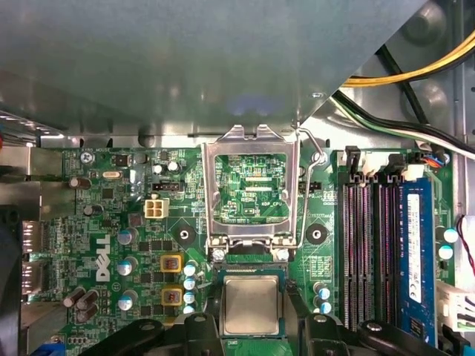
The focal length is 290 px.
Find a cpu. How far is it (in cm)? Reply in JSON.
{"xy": [251, 305], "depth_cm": 15.7}
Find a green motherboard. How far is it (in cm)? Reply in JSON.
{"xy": [119, 193], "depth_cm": 16.8}
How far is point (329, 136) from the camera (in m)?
0.18
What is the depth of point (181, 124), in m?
0.15
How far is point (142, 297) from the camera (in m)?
0.17
